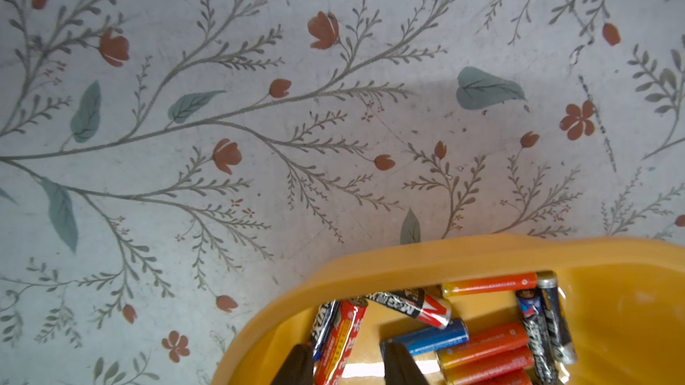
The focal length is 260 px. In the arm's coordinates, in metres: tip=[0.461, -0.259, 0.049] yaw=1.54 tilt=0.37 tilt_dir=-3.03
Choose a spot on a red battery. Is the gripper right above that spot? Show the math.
Red battery: pixel (340, 346)
Going straight down, the gripper lands at: (360, 311)
Offset right in the picture ≈ -0.010 m
Offset up in the picture ≈ -0.016 m
Picture right, in the arm's axes = (cos(yaw), sin(yaw)) = (cos(1.54), sin(1.54)) = (0.031, 1.000)
Picture up, in the arm's axes = (-sin(yaw), cos(yaw)) = (-1.000, 0.031)
Move = offset right × picture right + offset up × picture up = -0.010 × (0.031, 1.000) + (-0.016) × (-1.000, 0.031) = (0.016, -0.010) m
Goal = tip + move = (0.461, -0.259) + (0.016, -0.010) = (0.477, -0.269) m
Distance to move = √(0.016² + (-0.010)²) = 0.019 m
Lined up (within 0.02 m)? 0.019 < 0.02, so yes
